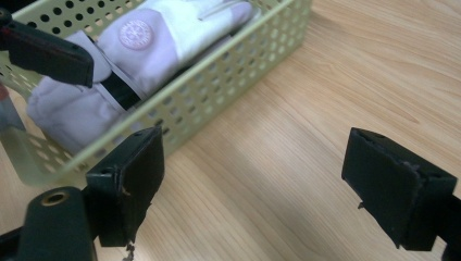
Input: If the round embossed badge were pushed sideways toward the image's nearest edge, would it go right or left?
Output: Left
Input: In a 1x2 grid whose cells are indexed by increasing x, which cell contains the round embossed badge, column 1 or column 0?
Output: Column 0
